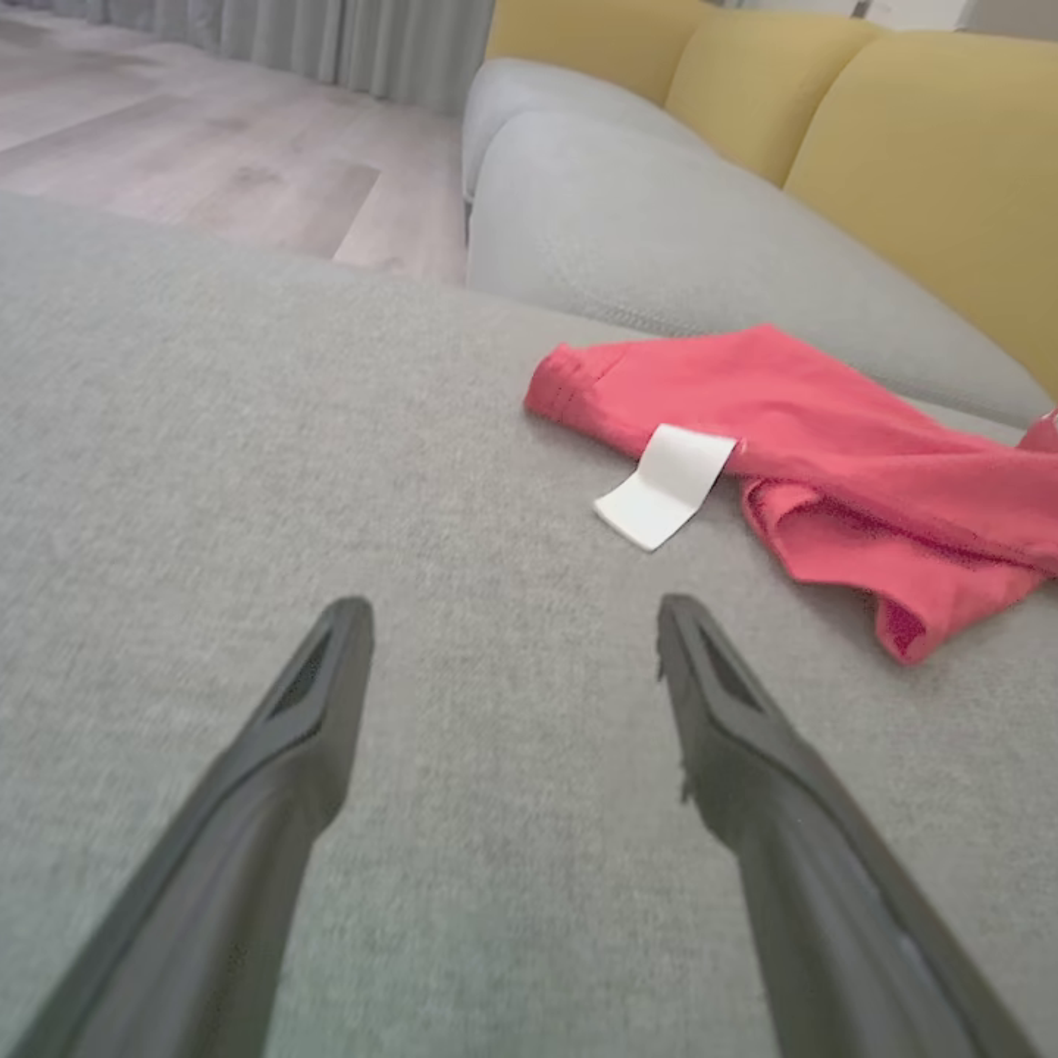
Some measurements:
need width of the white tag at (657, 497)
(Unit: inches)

1.0 inches wide.

